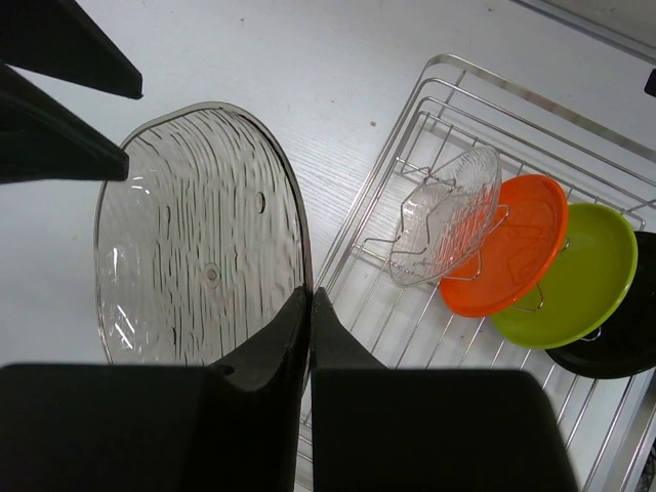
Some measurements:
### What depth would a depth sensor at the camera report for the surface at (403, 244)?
About 461 mm

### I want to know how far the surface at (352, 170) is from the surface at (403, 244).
About 105 mm

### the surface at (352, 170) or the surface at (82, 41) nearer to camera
The surface at (82, 41)

